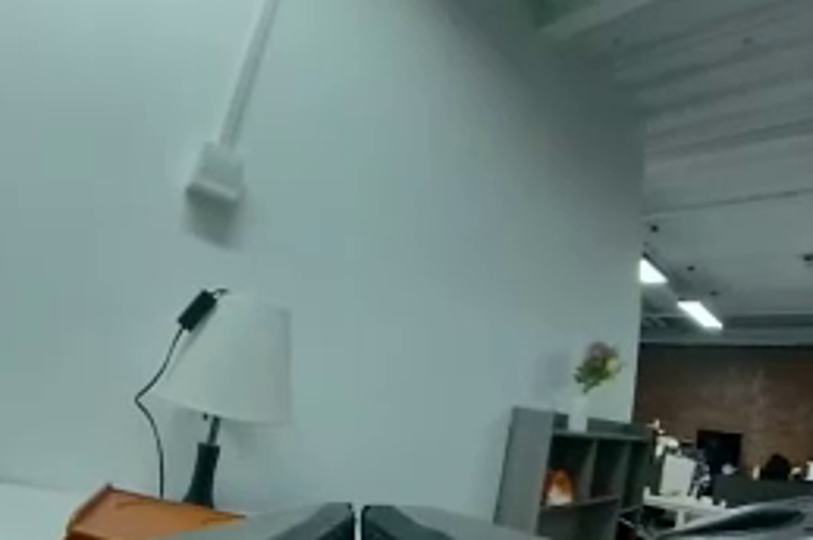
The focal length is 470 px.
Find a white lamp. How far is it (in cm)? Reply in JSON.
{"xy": [230, 372], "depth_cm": 62.8}
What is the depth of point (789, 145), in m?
2.011
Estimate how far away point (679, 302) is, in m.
3.980
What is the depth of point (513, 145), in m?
1.418
